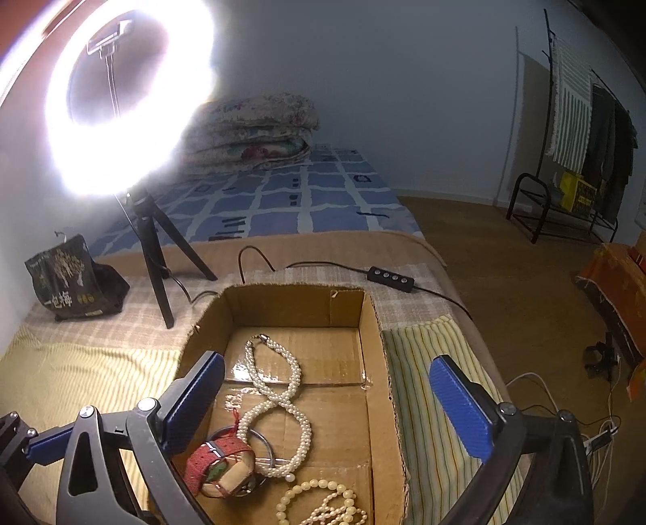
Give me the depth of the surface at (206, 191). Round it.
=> 77cm
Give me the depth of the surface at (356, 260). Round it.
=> 41cm
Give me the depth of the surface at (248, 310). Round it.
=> 28cm
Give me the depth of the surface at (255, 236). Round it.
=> 51cm
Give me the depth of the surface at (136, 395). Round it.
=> 21cm
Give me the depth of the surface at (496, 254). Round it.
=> 105cm
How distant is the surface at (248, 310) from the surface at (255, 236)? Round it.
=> 27cm
